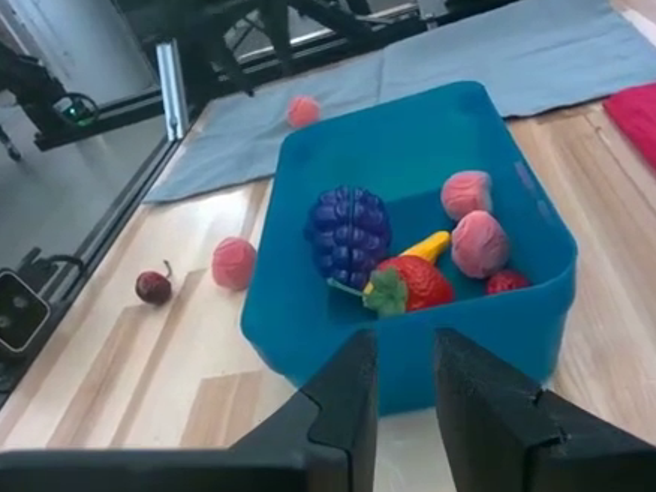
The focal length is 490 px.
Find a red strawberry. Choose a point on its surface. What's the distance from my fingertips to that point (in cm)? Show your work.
Where the fingertips would meet: pixel (405, 346), depth ~ 10.9 cm
Red strawberry: pixel (411, 284), depth ~ 22.1 cm
Ahead = object depth - fingertip depth = 22.1 - 10.9 = 11.2 cm
Right of the fingertips ~ 1.4 cm
Down from the fingertips ~ -0.9 cm
Distance = sqrt(ahead**2 + right**2 + down**2) = sqrt(11.2**2 + 1.4**2 + (-0.9)**2) = 11.3 cm
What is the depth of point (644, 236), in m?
0.25
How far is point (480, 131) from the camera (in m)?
0.30
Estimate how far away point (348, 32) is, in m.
0.60
